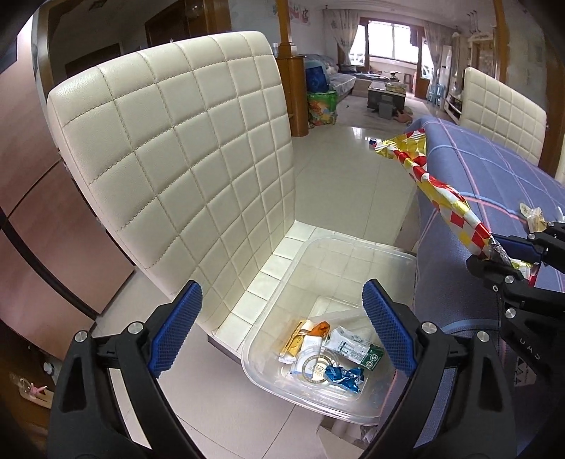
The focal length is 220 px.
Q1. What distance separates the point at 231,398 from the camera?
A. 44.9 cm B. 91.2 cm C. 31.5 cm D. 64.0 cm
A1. D. 64.0 cm

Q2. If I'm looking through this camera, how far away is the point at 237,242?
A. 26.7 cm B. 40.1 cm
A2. B. 40.1 cm

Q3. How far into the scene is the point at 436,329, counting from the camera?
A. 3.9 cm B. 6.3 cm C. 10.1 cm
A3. B. 6.3 cm

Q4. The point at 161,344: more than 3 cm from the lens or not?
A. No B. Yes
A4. B. Yes

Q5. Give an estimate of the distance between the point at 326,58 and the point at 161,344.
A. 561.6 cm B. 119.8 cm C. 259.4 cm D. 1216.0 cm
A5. A. 561.6 cm

